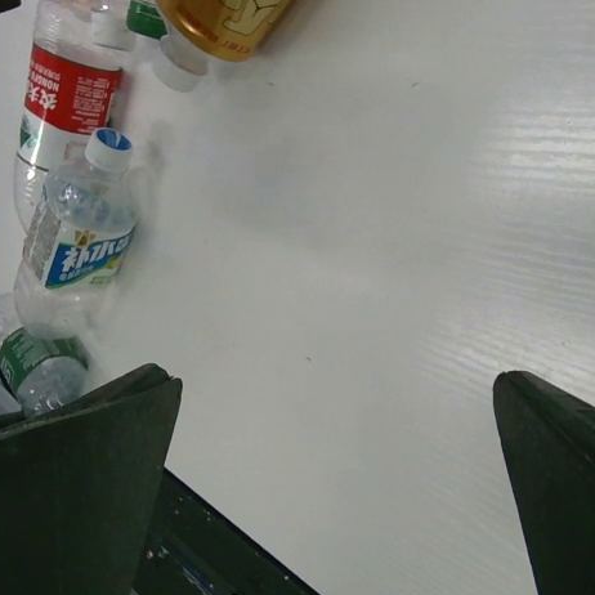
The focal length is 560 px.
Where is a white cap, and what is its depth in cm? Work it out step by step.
Pixel: (107, 153)
Edge pixels: (101, 169), (118, 131)
Size in pixels = sqrt((118 - 101)^2 + (169 - 131)^2) = 42 px
Physical size: about 3.2 cm
Depth = focal length * physical size / size in pixels = 560 * 3.2 / 42 = 42.7 cm
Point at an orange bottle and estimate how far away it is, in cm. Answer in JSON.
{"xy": [217, 26], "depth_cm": 29.7}
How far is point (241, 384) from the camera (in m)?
0.38
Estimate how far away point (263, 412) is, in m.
0.37
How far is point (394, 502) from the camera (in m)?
0.30
